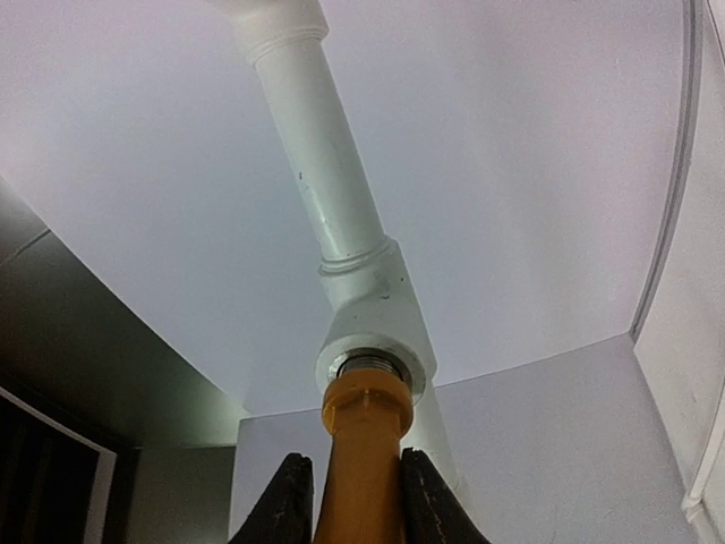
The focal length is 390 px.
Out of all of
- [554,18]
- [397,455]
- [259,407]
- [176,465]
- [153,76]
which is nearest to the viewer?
[397,455]

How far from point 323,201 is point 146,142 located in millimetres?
394

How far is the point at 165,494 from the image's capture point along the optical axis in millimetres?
1230

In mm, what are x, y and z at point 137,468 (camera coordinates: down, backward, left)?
(833, -1345, 922)

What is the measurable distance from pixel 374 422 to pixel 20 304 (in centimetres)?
101.6

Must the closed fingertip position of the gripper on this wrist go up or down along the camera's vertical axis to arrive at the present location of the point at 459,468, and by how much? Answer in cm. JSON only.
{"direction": "down", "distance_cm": 34.3}

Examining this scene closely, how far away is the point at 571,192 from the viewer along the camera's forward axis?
0.466 metres

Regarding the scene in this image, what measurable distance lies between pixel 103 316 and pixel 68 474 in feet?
3.492

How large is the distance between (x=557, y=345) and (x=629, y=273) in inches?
9.03

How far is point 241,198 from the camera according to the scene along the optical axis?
1.561ft

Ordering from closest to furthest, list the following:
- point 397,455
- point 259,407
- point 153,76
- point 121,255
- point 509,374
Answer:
1. point 397,455
2. point 153,76
3. point 121,255
4. point 509,374
5. point 259,407

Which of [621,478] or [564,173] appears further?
[621,478]

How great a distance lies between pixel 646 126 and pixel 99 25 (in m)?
0.656

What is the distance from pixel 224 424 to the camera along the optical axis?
1.099 meters

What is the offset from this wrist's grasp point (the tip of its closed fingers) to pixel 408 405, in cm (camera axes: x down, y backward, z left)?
(-1.4, -1.1, -1.3)

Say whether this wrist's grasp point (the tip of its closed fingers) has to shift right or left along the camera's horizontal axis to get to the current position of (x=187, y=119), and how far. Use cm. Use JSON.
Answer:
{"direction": "left", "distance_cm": 19.1}

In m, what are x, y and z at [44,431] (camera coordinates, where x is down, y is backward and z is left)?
(0.637, -1.138, 1.246)

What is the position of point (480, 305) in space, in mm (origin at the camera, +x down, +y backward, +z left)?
(55, -637, -214)

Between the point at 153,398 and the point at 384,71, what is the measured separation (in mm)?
1059

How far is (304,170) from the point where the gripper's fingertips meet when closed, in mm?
91

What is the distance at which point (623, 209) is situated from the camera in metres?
0.481

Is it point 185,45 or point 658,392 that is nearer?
point 185,45

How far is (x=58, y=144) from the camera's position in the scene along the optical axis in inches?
15.49

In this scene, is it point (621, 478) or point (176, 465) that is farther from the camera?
point (176, 465)

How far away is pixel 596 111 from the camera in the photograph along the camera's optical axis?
14.92 inches

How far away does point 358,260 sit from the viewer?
0.432ft

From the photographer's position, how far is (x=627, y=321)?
0.694m
